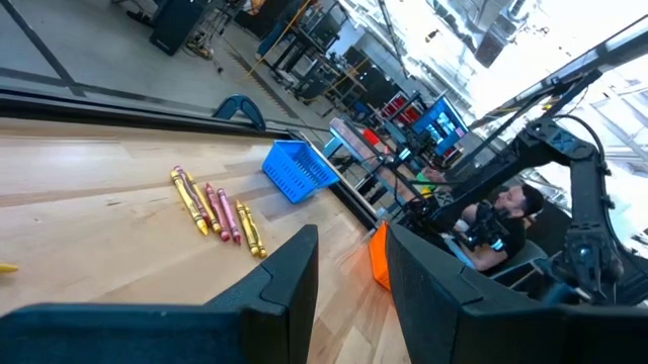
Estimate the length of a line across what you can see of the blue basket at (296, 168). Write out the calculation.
Real size ≈ 10.5 cm
Opposite edges: (274, 145), (316, 191)
Size in the image = √((316 − 274)² + (191 − 145)²) = 62 px
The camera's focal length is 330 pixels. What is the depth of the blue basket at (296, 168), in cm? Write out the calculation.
Depth = focal length × real size / size in the image = 330 × 10.5 / 62 = 55.9 cm
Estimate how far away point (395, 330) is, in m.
0.499
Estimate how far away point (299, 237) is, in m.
0.092
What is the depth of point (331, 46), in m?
4.398
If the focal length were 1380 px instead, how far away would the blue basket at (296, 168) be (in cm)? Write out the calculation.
Depth = focal length × real size / size in the image = 1380 × 10.5 / 62 = 233.7 cm
